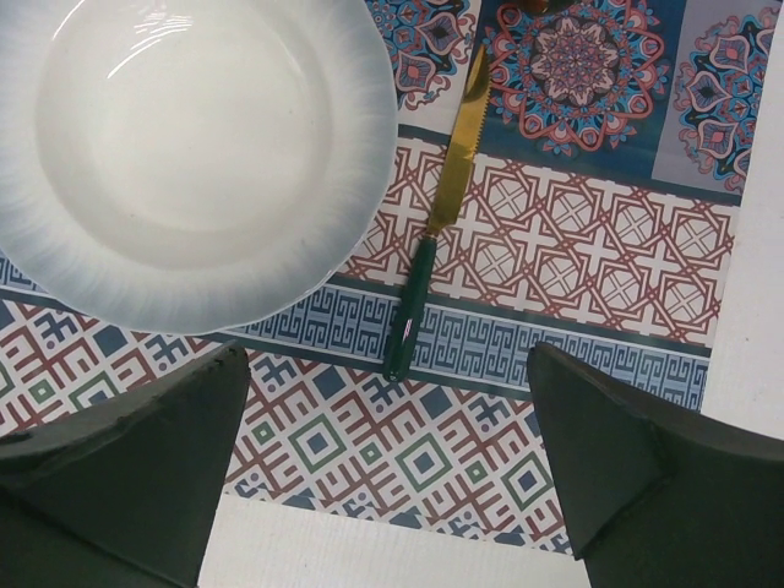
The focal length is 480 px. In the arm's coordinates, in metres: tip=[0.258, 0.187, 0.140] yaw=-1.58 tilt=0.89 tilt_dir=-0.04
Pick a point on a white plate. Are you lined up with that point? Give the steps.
White plate: at (197, 147)
Going straight down, the gripper lands at: (383, 331)
Offset right in the image: about -0.101 m
Offset up in the image: about 0.100 m
Image right, in the arm's axes = (cos(yaw), sin(yaw)) = (cos(-1.58), sin(-1.58)) = (-0.009, -1.000)
Image up, in the arm's axes = (-sin(yaw), cos(yaw)) = (1.000, -0.009)
Move = offset right * image right + offset up * image up = -0.101 * (-0.009, -1.000) + 0.100 * (1.000, -0.009) = (0.101, 0.100) m
Goal = tip + move = (0.258, 0.187) + (0.101, 0.100) = (0.359, 0.287) m
Distance to move = sqrt(0.101^2 + 0.100^2) = 0.142 m
Lined up (within 0.02 m)? 0.142 >= 0.02, so no
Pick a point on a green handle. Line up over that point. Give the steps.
Green handle: at (401, 346)
Going straight down, the gripper lands at: (383, 331)
Offset right in the image: about 0.009 m
Offset up in the image: about -0.008 m
Image right, in the arm's axes = (cos(yaw), sin(yaw)) = (cos(-1.58), sin(-1.58)) = (-0.009, -1.000)
Image up, in the arm's axes = (-sin(yaw), cos(yaw)) = (1.000, -0.009)
Move = offset right * image right + offset up * image up = 0.009 * (-0.009, -1.000) + (-0.008) * (1.000, -0.009) = (-0.008, -0.009) m
Goal = tip + move = (0.258, 0.187) + (-0.008, -0.009) = (0.250, 0.178) m
Distance to move = sqrt((-0.008)^2 + (-0.009)^2) = 0.012 m
Already lined up (within 0.02 m)? 0.012 < 0.02, so yes
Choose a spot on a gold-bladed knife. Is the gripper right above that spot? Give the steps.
Gold-bladed knife: at (458, 168)
Going straight down, the gripper lands at: (383, 331)
Offset right in the image: about 0.042 m
Offset up in the image: about 0.091 m
Image right, in the arm's axes = (cos(yaw), sin(yaw)) = (cos(-1.58), sin(-1.58)) = (-0.009, -1.000)
Image up, in the arm's axes = (-sin(yaw), cos(yaw)) = (1.000, -0.009)
Move = offset right * image right + offset up * image up = 0.042 * (-0.009, -1.000) + 0.091 * (1.000, -0.009) = (0.091, -0.043) m
Goal = tip + move = (0.258, 0.187) + (0.091, -0.043) = (0.349, 0.144) m
Distance to move = sqrt(0.091^2 + (-0.043)^2) = 0.101 m
Lined up (within 0.02 m)? 0.101 >= 0.02, so no
